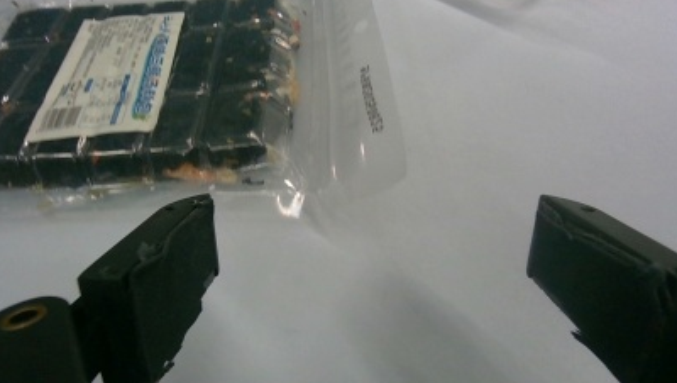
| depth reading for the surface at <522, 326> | 5.3 in. |
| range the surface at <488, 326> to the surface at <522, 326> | 0.5 in. |
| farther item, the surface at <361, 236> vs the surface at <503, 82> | The surface at <503, 82>. |
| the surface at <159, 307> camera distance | 2.7 in. |
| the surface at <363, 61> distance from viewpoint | 8.6 in. |
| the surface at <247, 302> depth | 5.7 in. |
